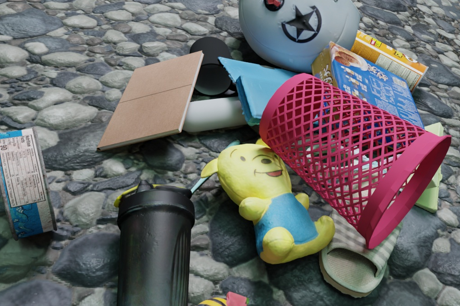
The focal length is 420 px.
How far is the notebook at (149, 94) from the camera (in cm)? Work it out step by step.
Edge pixels: (97, 149), (202, 53)
Physical span ~ 23.9 cm
Span in pixels = sqrt((202 - 97)**2 + (149 - 53)**2) = 142 px
Depth = focal length * physical span / span in pixels = 420 * 23.9 / 142 = 70.7 cm
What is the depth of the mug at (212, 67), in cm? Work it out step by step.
Edge pixels: (211, 36), (211, 96)
Physical span ~ 11.6 cm
Span in pixels = 96 - 36 = 60 px
Depth = focal length * physical span / span in pixels = 420 * 11.6 / 60 = 81.2 cm
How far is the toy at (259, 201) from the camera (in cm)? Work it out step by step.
Edge pixels: (225, 148), (314, 254)
Physical span ~ 20.2 cm
Span in pixels = sqrt((314 - 225)**2 + (254 - 148)**2) = 138 px
Depth = focal length * physical span / span in pixels = 420 * 20.2 / 138 = 61.5 cm
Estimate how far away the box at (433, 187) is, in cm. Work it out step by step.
Edge pixels: (437, 122), (426, 210)
Physical span ~ 17.0 cm
Span in pixels = sqrt((437 - 426)**2 + (210 - 122)**2) = 89 px
Depth = focal length * physical span / span in pixels = 420 * 17.0 / 89 = 80.2 cm
